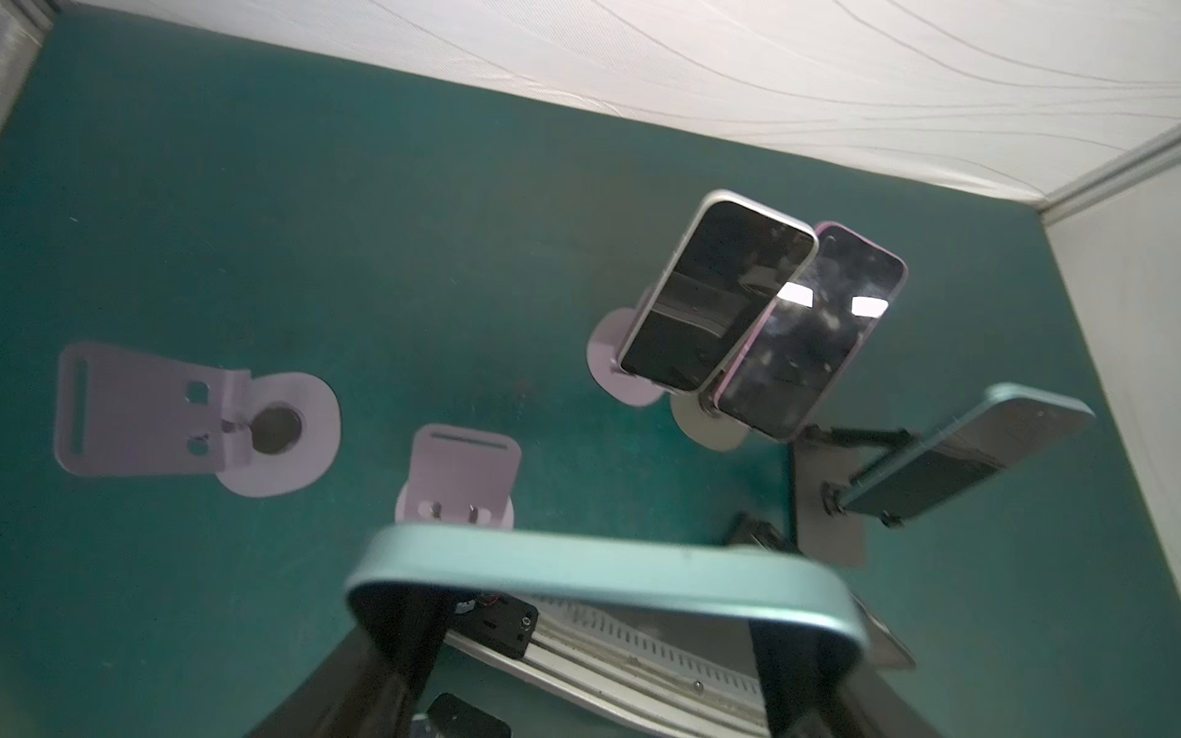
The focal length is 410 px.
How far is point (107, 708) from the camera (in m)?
0.244
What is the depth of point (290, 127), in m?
0.376
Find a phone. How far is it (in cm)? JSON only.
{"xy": [744, 249], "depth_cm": 24.2}
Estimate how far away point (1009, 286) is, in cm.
52.9
